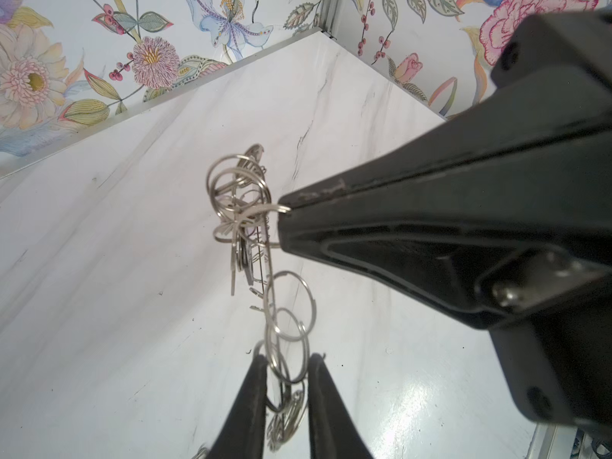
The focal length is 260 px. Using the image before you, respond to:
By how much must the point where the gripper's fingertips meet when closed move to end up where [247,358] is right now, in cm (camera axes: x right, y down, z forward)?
(-6.3, 9.5, 21.0)

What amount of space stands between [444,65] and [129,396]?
77.9cm

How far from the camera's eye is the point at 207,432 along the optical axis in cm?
26.8

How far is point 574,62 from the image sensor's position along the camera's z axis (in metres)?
0.069

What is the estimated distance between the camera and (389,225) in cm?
6.7

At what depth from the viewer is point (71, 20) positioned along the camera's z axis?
1.087ft

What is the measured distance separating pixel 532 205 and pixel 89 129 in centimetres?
57.5

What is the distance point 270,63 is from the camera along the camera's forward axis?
21.98 inches

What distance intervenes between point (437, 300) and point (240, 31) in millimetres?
652

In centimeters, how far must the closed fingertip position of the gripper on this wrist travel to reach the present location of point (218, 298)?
25.8

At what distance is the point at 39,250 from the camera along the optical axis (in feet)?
1.009

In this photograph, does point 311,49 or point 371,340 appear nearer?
point 371,340

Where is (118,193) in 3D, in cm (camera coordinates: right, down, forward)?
(-27.9, -5.0, 36.1)

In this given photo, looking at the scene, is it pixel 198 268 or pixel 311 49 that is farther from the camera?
pixel 311 49

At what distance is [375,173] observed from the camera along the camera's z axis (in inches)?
2.75

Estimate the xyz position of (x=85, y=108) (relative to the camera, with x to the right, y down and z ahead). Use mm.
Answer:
(-377, -193, 407)

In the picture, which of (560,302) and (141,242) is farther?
(141,242)

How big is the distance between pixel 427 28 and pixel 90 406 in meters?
0.820

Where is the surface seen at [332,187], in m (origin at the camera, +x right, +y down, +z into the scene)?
(0.007, -0.011, 0.073)

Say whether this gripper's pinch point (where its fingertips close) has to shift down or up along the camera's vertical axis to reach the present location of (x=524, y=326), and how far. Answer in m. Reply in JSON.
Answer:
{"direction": "up", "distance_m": 0.021}

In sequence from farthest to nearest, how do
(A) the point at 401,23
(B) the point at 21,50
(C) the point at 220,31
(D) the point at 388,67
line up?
(D) the point at 388,67 → (A) the point at 401,23 → (C) the point at 220,31 → (B) the point at 21,50

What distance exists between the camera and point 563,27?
7.4cm

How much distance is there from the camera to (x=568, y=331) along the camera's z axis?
0.263 feet

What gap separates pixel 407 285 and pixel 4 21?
1.712ft

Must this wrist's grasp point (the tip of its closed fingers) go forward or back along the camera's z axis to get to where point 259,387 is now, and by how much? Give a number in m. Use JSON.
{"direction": "back", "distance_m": 0.019}

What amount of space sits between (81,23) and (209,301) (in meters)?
0.415

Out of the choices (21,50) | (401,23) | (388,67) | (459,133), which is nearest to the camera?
(459,133)
